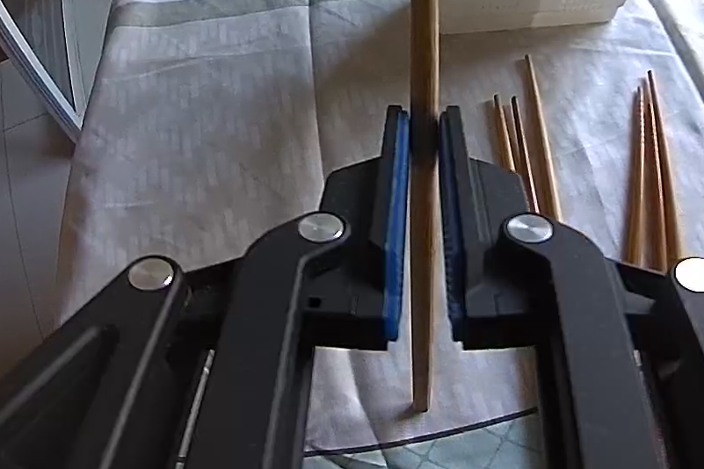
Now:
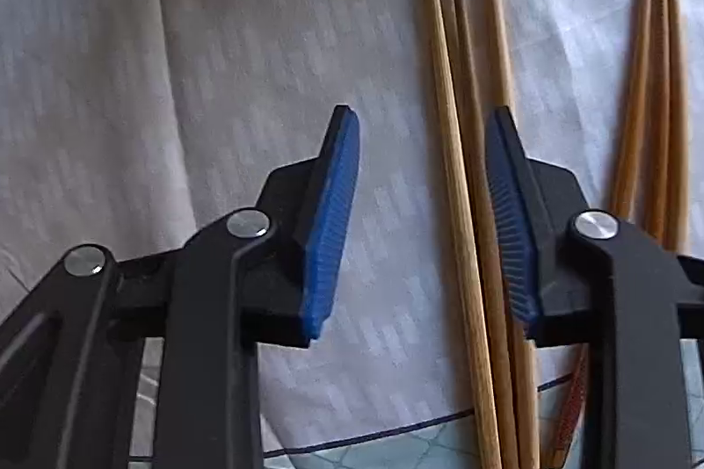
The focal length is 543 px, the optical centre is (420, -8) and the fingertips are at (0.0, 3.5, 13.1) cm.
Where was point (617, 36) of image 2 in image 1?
[622, 150]
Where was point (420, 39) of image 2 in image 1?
[494, 150]
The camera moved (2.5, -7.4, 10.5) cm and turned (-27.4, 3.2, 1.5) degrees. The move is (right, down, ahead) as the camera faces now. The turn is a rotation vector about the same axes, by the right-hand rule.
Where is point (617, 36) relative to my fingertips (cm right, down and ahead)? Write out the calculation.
In image 1: (622, 150)
Lens distortion: too large to triangulate
Depth: about 20.3 cm
Right of the camera: about 7.7 cm
Down from the camera: about 1.7 cm
From the fingertips = (right, down, depth) - fingertips = (7.7, 1.7, 20.3) - (0.0, 3.5, 13.1) = (7.7, -1.8, 7.2) cm
Would the fingertips close on that exact spot? no
